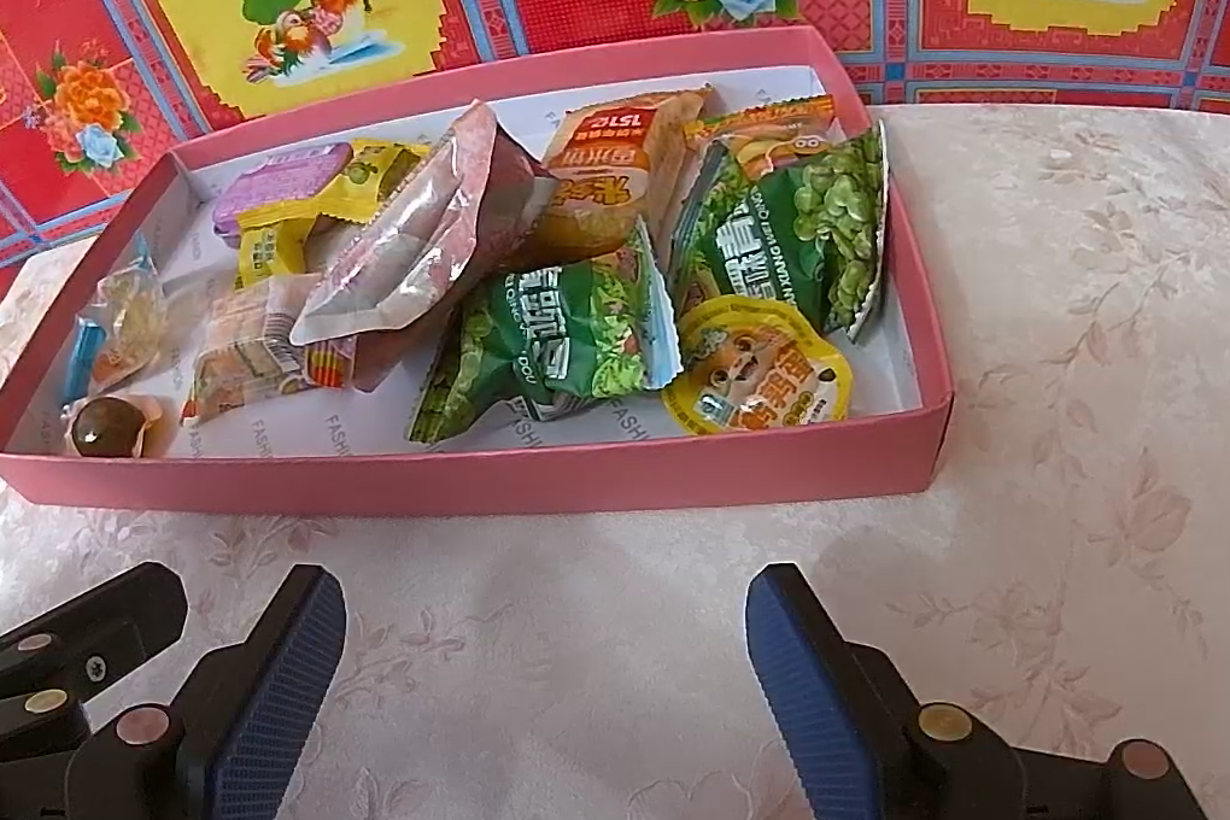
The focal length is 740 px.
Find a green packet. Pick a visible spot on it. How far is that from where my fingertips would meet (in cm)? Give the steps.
Where the fingertips would meet: pixel (555, 585), depth ≈ 12.9 cm
Green packet: pixel (563, 338), depth ≈ 16.1 cm
Forward = object depth - fingertip depth = 16.1 - 12.9 = 3.2 cm
Right of the fingertips ≈ 0.2 cm
Down from the fingertips ≈ -4.6 cm
Distance = √(forward² + right² + down²) = √(3.2² + 0.2² + (-4.6)²) = 5.6 cm
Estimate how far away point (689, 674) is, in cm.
13.6
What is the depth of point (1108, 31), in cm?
20.3
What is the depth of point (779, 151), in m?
0.20
